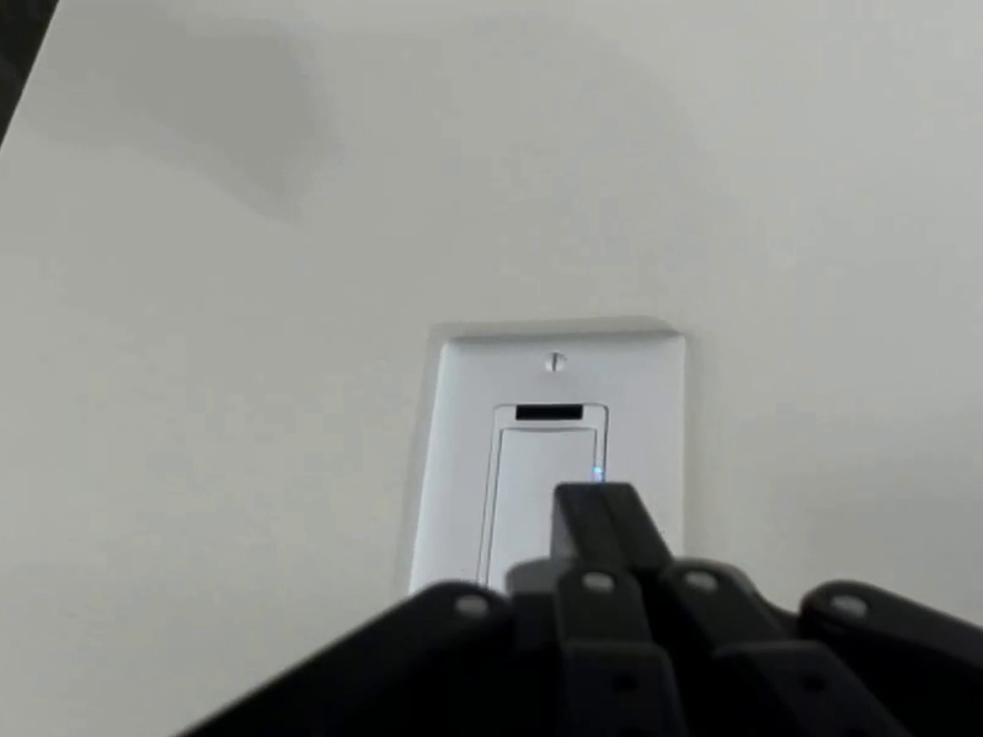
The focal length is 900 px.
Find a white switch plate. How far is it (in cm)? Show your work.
Position in the image: (604, 373)
Edges: (424, 463), (684, 459)
Size in pixels = sqrt((684 - 424)^2 + (463 - 459)^2) = 260 px
Actual size ≈ 7.6 cm
Distance = focal length * actual size / size in pixels = 900 * 7.6 / 260 = 26.3 cm
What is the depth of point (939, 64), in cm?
29.4
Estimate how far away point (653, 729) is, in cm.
9.0
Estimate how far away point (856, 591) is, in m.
0.121
